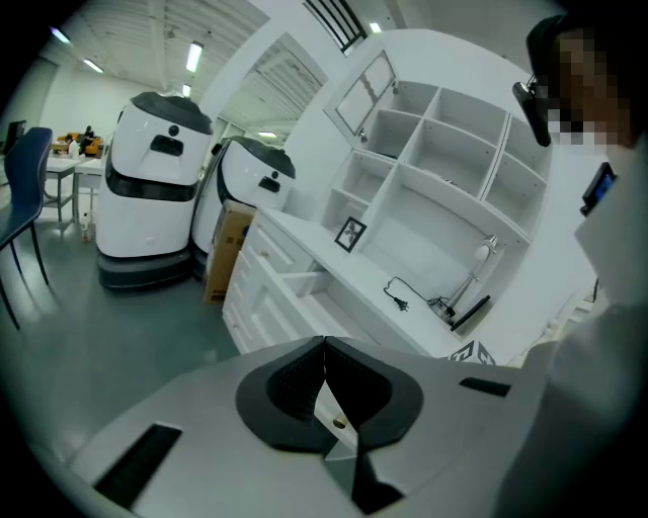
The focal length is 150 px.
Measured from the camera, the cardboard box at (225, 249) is 722 mm away.
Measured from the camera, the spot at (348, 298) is 493 mm away.
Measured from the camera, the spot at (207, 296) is 814 mm away.
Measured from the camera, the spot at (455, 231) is 664 mm away.
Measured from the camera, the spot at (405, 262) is 814 mm away.
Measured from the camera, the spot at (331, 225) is 997 mm away.
